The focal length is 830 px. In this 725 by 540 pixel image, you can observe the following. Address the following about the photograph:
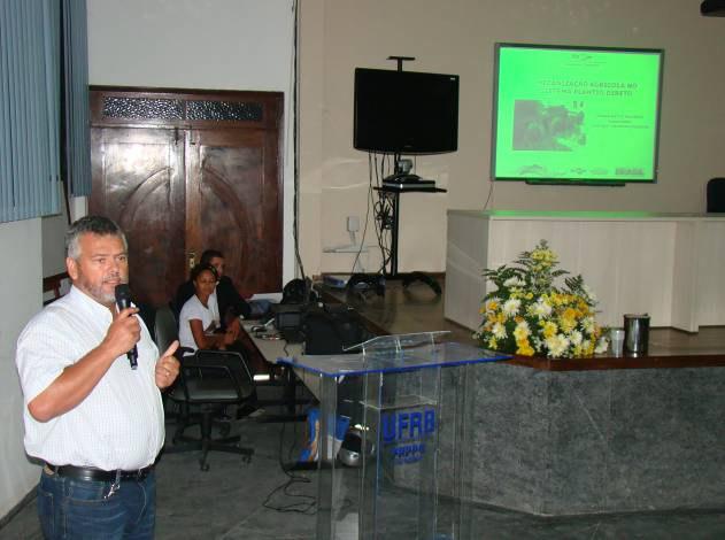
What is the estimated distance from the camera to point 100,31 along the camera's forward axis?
7.37 meters

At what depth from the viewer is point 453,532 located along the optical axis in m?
3.58

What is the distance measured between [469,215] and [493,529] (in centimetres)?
186

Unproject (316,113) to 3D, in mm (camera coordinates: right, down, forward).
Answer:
(-433, -1478, 7801)

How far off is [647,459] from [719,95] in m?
5.58

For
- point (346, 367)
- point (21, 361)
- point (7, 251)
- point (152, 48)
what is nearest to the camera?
point (21, 361)

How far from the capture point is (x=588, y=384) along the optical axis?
4324 millimetres

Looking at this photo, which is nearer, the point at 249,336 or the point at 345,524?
the point at 345,524

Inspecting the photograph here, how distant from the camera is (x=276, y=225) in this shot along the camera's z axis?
25.8ft

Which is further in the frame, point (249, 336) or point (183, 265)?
point (183, 265)

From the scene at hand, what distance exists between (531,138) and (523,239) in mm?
3456

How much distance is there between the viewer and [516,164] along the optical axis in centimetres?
816

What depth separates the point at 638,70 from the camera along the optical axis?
326 inches

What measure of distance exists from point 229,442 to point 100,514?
322 centimetres

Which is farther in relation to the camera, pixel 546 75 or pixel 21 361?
pixel 546 75

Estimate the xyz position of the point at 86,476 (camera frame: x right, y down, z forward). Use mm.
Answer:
(-776, 580, 2328)

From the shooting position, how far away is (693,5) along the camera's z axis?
855 cm

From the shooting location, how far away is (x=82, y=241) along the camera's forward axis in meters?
2.36

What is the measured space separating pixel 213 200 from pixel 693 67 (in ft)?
16.8

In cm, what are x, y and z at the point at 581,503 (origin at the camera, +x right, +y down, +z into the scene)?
(116, 124, 438)

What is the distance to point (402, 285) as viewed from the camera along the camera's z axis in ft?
24.8

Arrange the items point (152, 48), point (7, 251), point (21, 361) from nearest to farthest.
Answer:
point (21, 361)
point (7, 251)
point (152, 48)

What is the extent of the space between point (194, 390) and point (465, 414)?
87.3 inches
